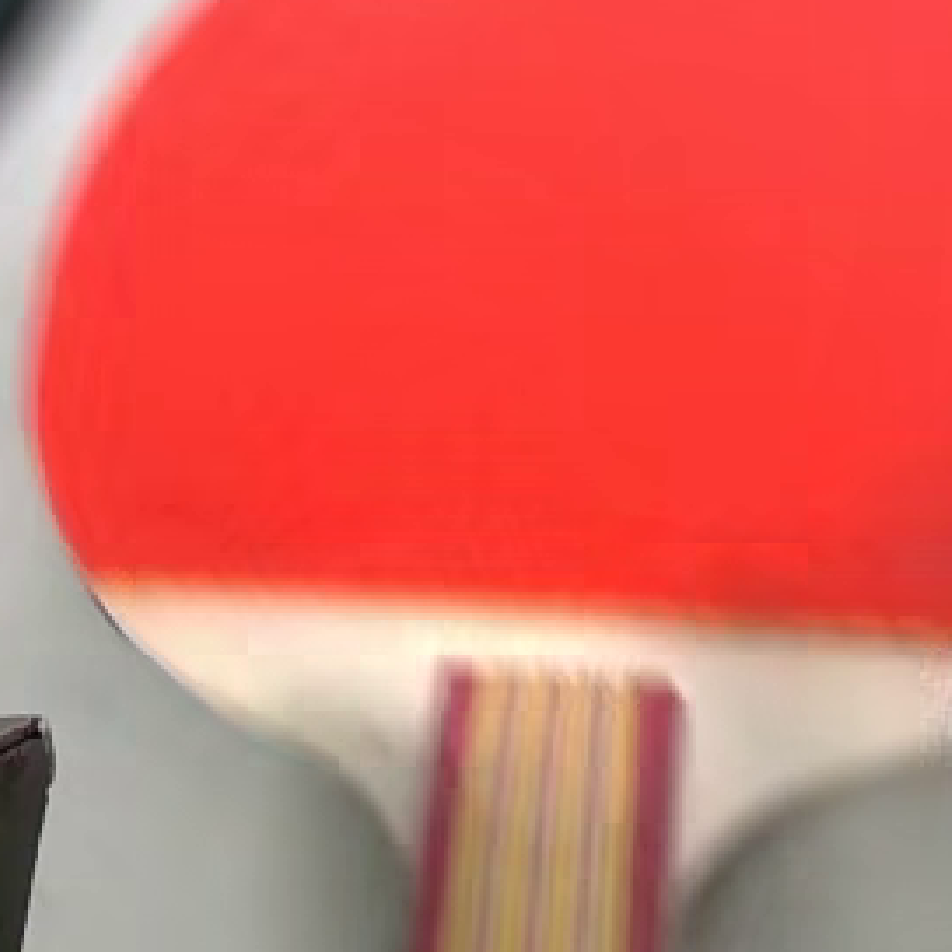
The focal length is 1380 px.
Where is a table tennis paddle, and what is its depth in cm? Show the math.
Pixel: (635, 390)
Edge pixels: (49, 284), (858, 771)
Span in the image = √((858 - 49)² + (771 - 284)²) = 944 px
True span ≈ 11.4 cm
Distance from the camera = focal length · true span / span in the image = 1380 · 11.4 / 944 = 16.7 cm
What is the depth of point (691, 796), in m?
0.141
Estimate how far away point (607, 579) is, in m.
0.153
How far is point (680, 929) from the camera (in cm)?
14.5
